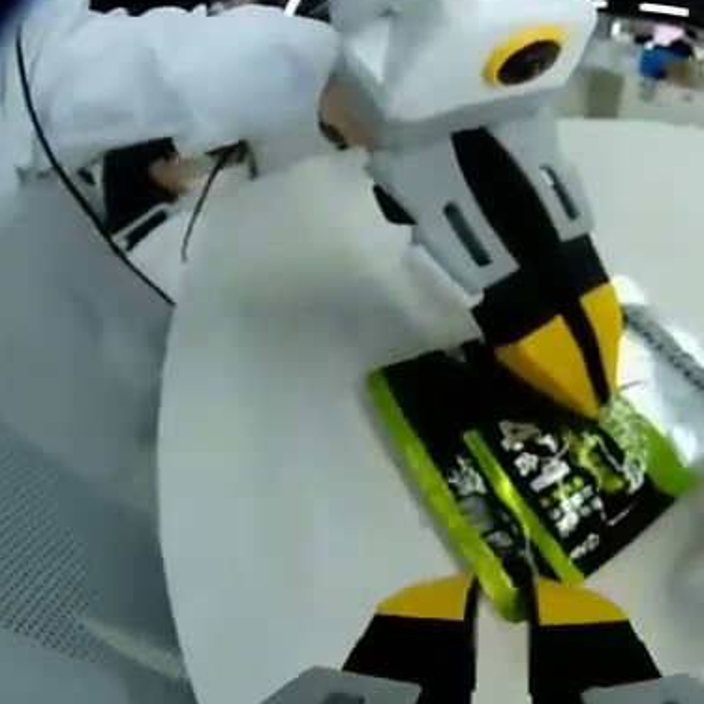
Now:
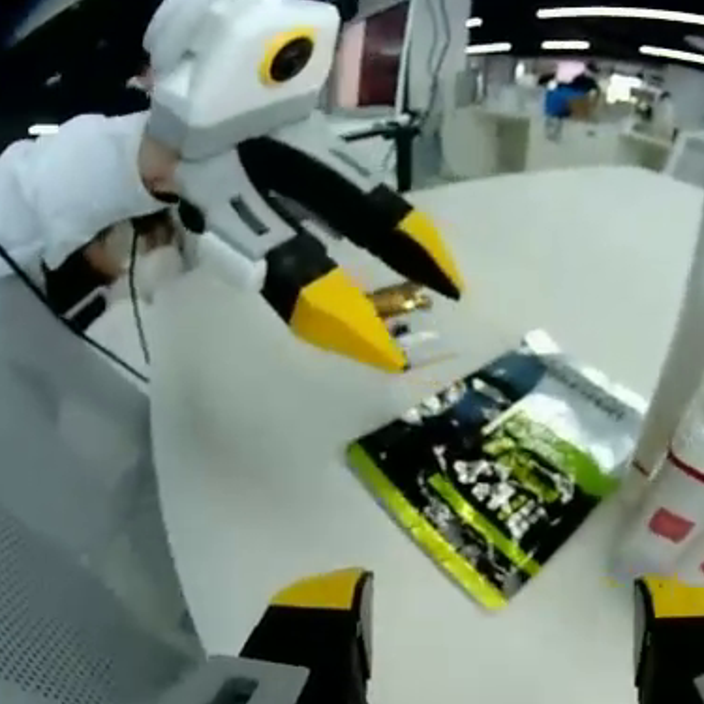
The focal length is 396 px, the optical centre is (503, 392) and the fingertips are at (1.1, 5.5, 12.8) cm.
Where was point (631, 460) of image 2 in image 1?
out of view
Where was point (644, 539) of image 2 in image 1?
out of view
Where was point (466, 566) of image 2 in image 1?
[490, 556]
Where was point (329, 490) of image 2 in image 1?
[335, 427]
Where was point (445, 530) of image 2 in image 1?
[473, 506]
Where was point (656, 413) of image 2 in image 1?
out of view
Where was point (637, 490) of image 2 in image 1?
out of view
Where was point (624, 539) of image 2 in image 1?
[695, 566]
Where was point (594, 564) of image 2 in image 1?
[649, 590]
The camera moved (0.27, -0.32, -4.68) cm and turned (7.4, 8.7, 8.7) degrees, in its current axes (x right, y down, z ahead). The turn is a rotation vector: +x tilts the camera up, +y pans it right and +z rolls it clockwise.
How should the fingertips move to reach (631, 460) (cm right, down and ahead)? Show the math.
In image 1: out of view, so can't triangulate
Depth ≈ 17.6 cm
Right of the camera ≈ 6.0 cm
Down from the camera ≈ 3.2 cm
Offset = (right, down, depth) - fingertips = (6.0, 3.2, 17.6) - (1.1, 5.5, 12.8) = (4.9, -2.3, 4.8) cm
If I closed now, would that point be between the fingertips? no
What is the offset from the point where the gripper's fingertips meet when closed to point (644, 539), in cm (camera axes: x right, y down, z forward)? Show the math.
In image 1: out of view, so can't triangulate
Depth ≈ 13.7 cm
Right of the camera ≈ 5.4 cm
Down from the camera ≈ 5.6 cm
Offset = (right, down, depth) - fingertips = (5.4, 5.6, 13.7) - (1.1, 5.5, 12.8) = (4.3, 0.1, 0.9) cm
If I closed now, would that point be between the fingertips? maybe
